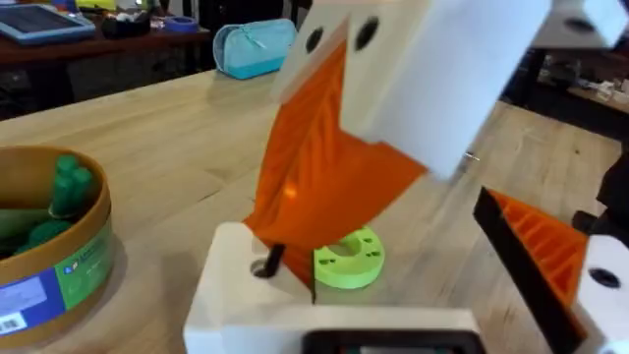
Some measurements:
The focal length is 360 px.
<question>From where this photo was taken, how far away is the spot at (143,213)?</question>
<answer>Approximately 15.1in.</answer>
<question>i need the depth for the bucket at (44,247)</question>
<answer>Approximately 8.5in.</answer>
